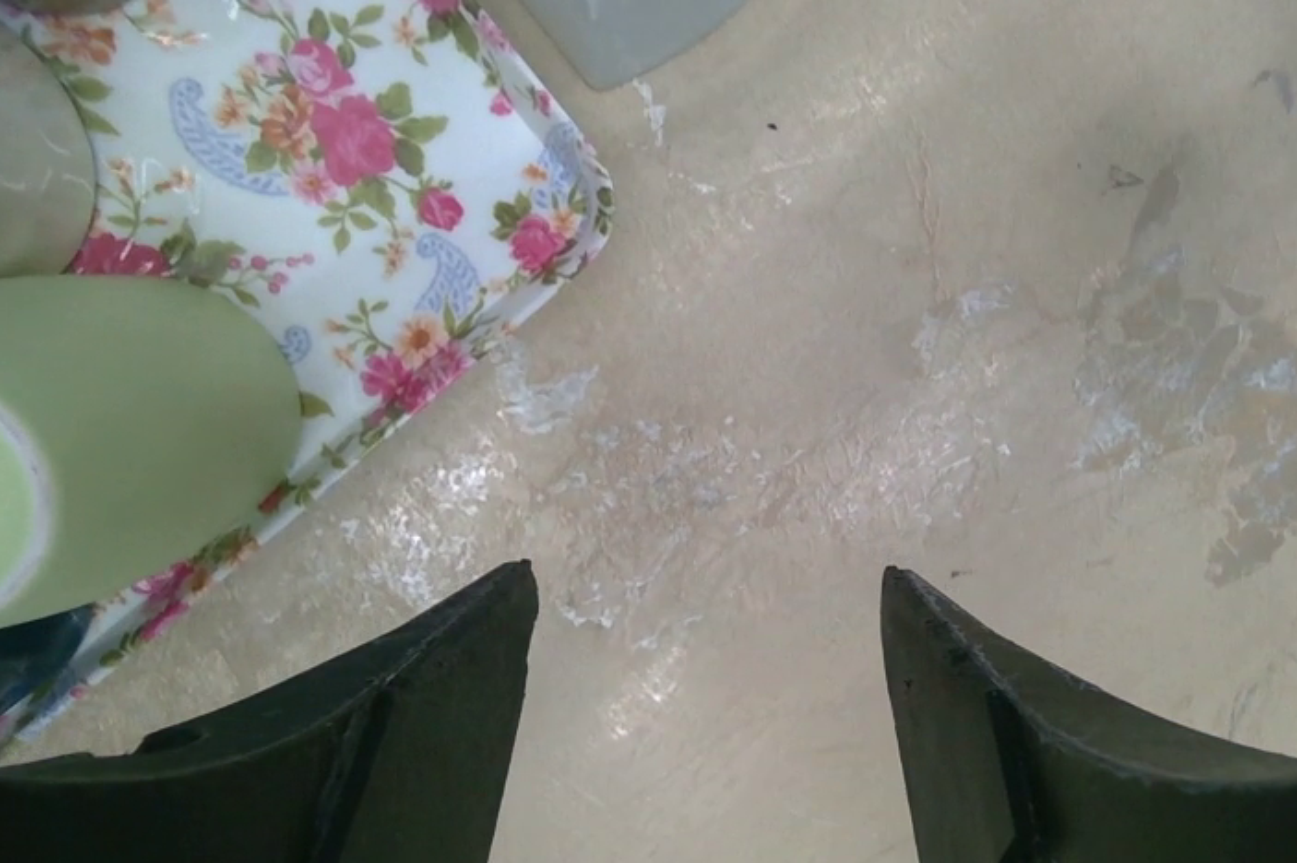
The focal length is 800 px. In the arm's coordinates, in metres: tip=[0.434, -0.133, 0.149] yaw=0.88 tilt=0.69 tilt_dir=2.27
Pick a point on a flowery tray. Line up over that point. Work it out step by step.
Flowery tray: at (349, 174)
Going straight down, the gripper lands at: (667, 457)
Gap right in the image ≈ -0.096 m
Gap up in the image ≈ 0.091 m
Image right, in the arm's axes = (cos(yaw), sin(yaw)) = (cos(0.88), sin(0.88)) = (0.637, 0.771)
Image up, in the arm's axes = (-sin(yaw), cos(yaw)) = (-0.771, 0.637)
Move = gap right × image right + gap up × image up = -0.096 × (0.637, 0.771) + 0.091 × (-0.771, 0.637) = (-0.131, -0.016) m
Goal = tip + move = (0.434, -0.133) + (-0.131, -0.016) = (0.303, -0.149) m
Distance to move = √((-0.131)² + (-0.016)²) = 0.132 m
Already lined up (within 0.02 m)? 0.132 ≥ 0.02, so no
